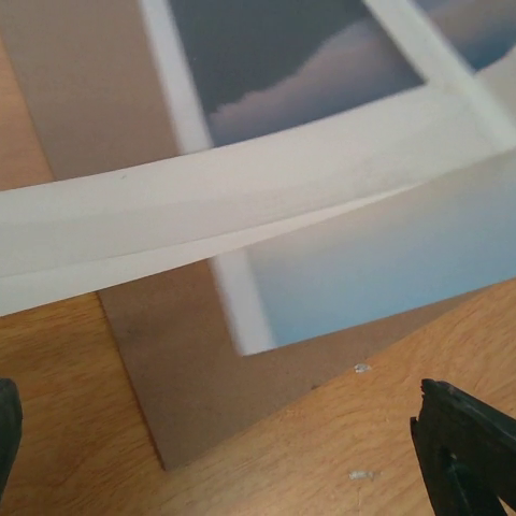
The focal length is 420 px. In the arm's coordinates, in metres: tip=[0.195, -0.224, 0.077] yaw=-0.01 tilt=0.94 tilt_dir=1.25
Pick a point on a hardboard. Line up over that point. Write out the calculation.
Hardboard: pixel (80, 54)
Spot straight below the gripper: (143, 418)
Gap right in the image: about -0.047 m
Gap up in the image: about 0.164 m
Image right, in the arm's axes = (cos(yaw), sin(yaw)) = (cos(-0.01), sin(-0.01)) = (1.000, -0.010)
Image up, in the arm's axes = (-sin(yaw), cos(yaw)) = (0.010, 1.000)
Move = gap right * image right + gap up * image up = -0.047 * (1.000, -0.010) + 0.164 * (0.010, 1.000) = (-0.045, 0.164) m
New position = tip + move = (0.195, -0.224) + (-0.045, 0.164) = (0.150, -0.060) m
Distance to move = sqrt((-0.045)^2 + 0.164^2) = 0.170 m
Lined up before the move (within 0.02 m)? 0.170 >= 0.02, so no
